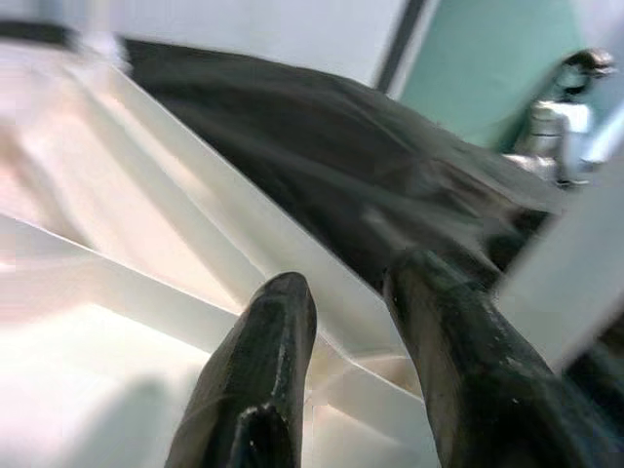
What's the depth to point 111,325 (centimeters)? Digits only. 16.6
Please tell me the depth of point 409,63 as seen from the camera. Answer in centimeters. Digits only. 90.1
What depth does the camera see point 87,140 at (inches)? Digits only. 11.3
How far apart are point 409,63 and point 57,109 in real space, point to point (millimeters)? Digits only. 789
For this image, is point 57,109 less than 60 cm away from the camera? Yep
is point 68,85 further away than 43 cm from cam Nope
